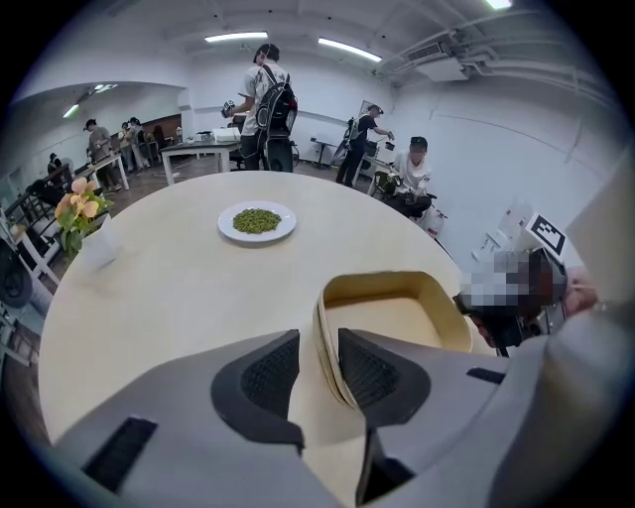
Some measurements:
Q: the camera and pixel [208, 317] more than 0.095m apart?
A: yep
